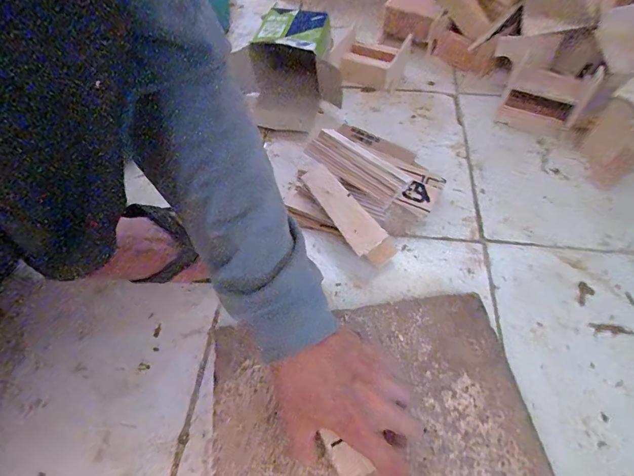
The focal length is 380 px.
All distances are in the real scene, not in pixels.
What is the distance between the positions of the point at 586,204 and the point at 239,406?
0.490 m

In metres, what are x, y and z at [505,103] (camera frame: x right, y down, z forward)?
(0.299, -0.214, 0.598)

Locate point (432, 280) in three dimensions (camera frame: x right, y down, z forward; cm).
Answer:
(13.4, 5.0, 43.6)

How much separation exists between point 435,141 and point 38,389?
57.3 cm

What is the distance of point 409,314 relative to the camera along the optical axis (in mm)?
389

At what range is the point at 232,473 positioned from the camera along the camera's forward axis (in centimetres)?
31.3

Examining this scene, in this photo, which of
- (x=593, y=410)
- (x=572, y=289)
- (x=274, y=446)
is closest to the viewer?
(x=274, y=446)

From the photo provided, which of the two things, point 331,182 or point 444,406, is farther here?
point 331,182

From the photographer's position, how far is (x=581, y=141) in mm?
541

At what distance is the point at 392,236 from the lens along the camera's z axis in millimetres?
461

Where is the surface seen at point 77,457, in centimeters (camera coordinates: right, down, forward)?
(-21.5, 19.8, 33.9)

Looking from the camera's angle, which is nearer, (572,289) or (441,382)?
(441,382)

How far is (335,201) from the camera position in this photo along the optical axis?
0.431 meters

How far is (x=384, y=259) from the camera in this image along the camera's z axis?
0.446 meters

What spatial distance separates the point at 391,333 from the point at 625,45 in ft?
1.889

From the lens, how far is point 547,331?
401 millimetres

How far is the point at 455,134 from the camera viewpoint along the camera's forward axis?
1.909ft

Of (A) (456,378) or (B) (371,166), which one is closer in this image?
(A) (456,378)

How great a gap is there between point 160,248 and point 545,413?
42.1cm

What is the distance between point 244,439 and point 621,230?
510 mm

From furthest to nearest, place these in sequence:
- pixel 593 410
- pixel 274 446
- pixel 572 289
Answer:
pixel 572 289 → pixel 593 410 → pixel 274 446

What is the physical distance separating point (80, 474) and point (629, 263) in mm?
617

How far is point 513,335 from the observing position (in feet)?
1.322
